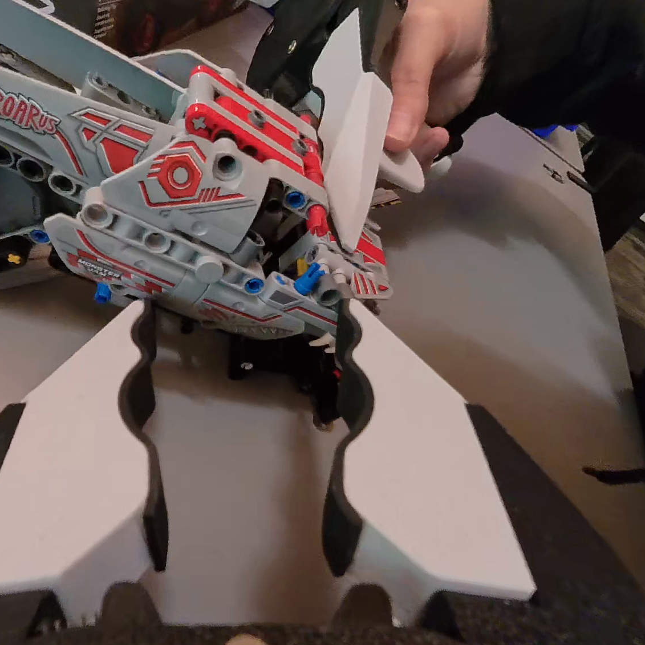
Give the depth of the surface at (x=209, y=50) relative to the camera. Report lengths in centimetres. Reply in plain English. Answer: It's roughly 36.0 cm from the lens.
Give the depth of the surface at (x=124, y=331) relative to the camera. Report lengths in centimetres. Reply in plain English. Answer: It's roughly 10.9 cm from the lens.
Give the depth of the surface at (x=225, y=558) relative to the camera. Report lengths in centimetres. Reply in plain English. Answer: It's roughly 14.8 cm from the lens.
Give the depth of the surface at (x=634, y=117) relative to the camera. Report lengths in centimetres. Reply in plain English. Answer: It's roughly 35.7 cm from the lens.
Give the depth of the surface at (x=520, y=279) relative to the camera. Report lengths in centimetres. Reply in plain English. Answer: It's roughly 40.8 cm from the lens.
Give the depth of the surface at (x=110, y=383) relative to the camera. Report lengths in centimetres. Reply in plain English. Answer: It's roughly 9.1 cm from the lens.
